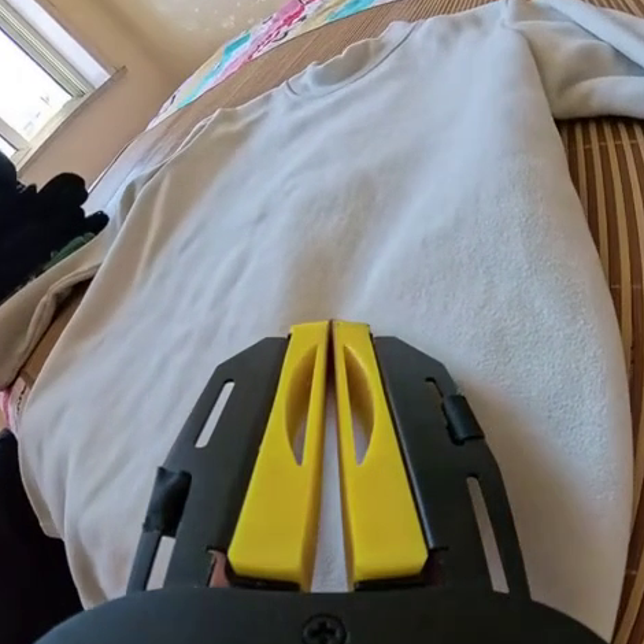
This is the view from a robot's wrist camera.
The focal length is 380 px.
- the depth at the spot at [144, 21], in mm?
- 1570 mm.
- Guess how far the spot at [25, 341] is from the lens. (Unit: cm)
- 53.3 cm.
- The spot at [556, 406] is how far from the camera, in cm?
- 10.2 cm.
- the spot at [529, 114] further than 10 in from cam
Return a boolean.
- False
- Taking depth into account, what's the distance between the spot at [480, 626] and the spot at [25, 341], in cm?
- 71.7 cm.
